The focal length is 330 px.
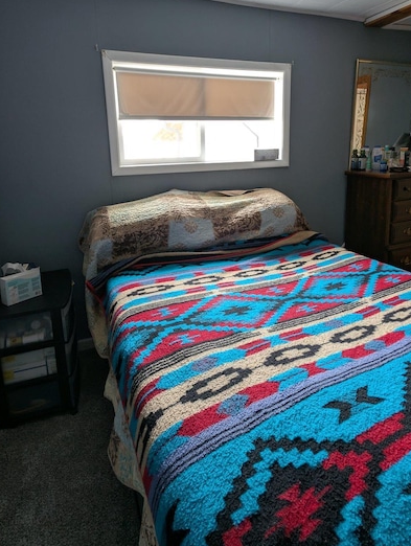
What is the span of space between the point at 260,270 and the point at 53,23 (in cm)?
207

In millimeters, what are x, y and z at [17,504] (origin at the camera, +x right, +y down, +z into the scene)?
(-794, 938, 1625)

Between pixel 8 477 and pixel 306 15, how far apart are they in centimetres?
365

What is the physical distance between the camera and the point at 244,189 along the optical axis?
276 cm

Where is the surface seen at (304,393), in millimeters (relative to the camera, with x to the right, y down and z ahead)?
(295, 335, 1065)

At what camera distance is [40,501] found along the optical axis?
64.2 inches

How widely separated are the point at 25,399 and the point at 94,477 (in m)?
0.65

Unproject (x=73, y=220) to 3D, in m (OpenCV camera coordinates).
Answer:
(-0.95, -0.41, 2.37)

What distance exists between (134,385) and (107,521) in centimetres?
71

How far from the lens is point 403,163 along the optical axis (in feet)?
9.71

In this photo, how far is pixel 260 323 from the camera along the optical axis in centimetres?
145

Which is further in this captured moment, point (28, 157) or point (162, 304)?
point (28, 157)

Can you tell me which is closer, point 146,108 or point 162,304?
point 162,304

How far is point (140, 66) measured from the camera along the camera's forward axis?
2180mm

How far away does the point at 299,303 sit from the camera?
160cm

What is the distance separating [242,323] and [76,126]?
69.6 inches

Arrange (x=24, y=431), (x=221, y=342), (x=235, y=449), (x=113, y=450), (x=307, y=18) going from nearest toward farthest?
(x=235, y=449) < (x=221, y=342) < (x=113, y=450) < (x=24, y=431) < (x=307, y=18)

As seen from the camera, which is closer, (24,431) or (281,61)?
(24,431)

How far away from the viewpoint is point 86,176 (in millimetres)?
2303

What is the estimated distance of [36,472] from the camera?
1.76 meters

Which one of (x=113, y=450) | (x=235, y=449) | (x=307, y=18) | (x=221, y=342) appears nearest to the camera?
(x=235, y=449)

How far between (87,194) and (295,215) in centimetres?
155

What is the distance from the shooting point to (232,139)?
2.69 metres
